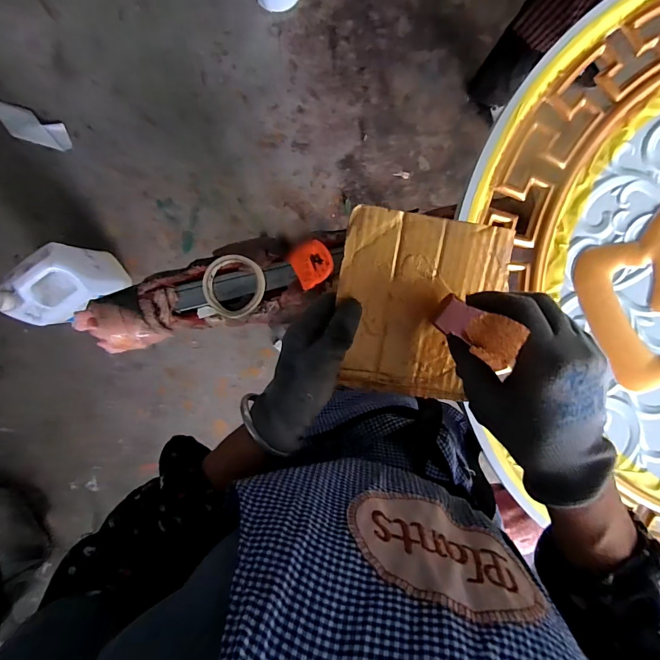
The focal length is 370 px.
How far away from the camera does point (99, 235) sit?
1.310 metres

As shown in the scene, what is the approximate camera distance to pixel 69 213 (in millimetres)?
1315

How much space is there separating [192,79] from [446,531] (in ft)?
5.415

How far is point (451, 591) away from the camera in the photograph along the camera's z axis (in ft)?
0.655

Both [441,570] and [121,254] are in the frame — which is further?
[121,254]

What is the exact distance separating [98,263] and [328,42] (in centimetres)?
109.5

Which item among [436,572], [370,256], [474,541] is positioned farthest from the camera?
[370,256]

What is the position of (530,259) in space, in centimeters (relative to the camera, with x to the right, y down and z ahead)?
(25.0, -8.7, 46.1)

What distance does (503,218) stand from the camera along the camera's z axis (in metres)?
0.453

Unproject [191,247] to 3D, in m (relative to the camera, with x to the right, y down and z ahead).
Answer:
(-0.489, -0.291, 1.309)

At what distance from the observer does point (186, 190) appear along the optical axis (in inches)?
54.03

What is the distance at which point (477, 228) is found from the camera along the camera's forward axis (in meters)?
0.321

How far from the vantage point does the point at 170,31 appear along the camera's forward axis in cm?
136.8

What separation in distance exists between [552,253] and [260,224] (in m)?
1.035

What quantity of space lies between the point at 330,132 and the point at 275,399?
134.4cm

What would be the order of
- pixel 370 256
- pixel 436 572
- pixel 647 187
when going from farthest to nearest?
1. pixel 647 187
2. pixel 370 256
3. pixel 436 572

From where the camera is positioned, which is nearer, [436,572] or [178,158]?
[436,572]

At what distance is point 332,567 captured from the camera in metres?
0.200

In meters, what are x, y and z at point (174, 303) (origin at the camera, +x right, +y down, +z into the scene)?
(-0.241, -0.041, 0.575)

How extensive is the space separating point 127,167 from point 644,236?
4.942ft

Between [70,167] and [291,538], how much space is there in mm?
1595

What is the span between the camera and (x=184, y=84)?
1374 mm

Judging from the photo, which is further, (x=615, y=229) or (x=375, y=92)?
(x=375, y=92)
